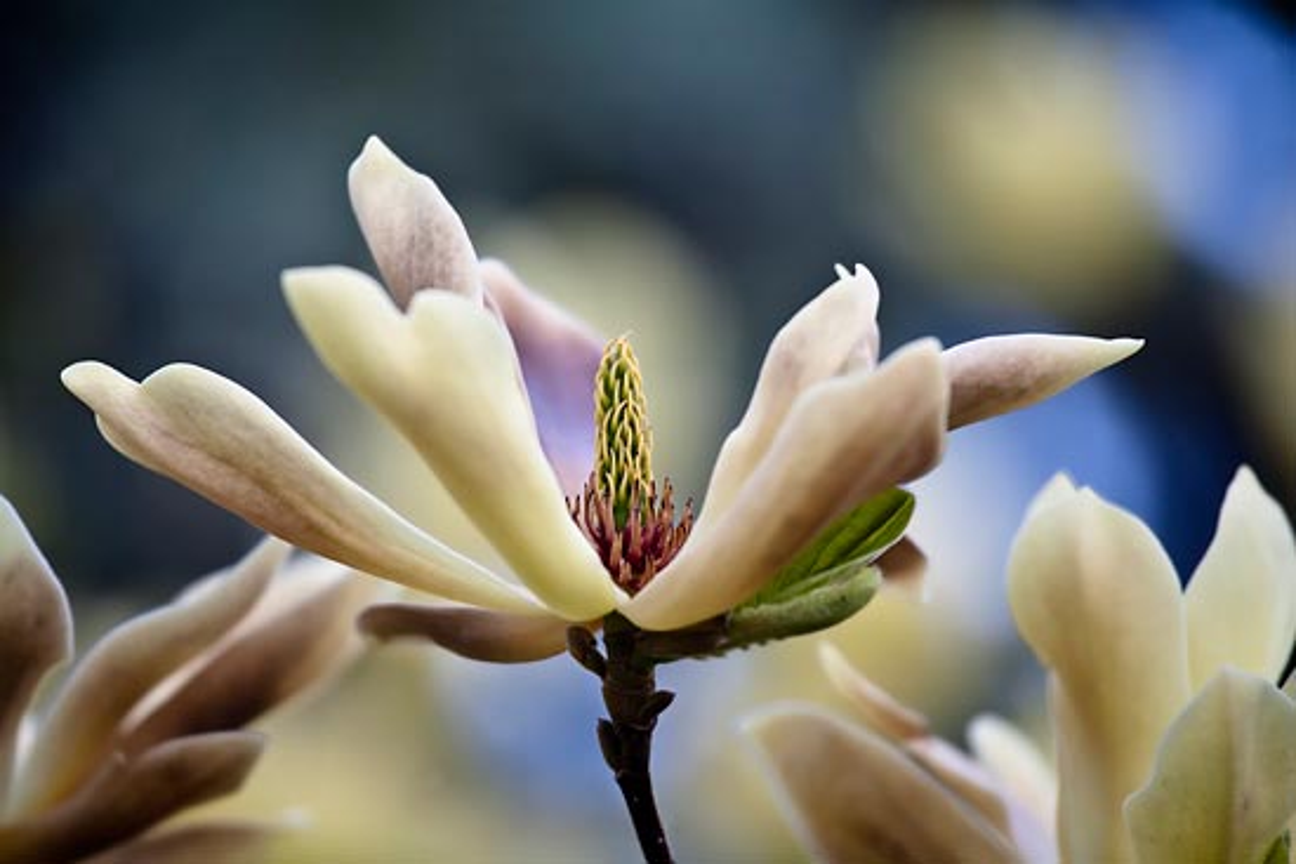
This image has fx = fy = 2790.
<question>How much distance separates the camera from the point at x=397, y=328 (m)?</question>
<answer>Roughly 0.301 m</answer>
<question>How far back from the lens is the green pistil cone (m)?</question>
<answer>Roughly 0.372 m</answer>
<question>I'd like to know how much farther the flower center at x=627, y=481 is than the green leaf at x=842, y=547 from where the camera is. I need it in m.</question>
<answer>Roughly 0.052 m</answer>
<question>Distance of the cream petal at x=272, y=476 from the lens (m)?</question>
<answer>Roughly 0.318 m</answer>
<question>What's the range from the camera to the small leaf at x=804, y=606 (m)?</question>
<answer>Roughly 0.317 m</answer>
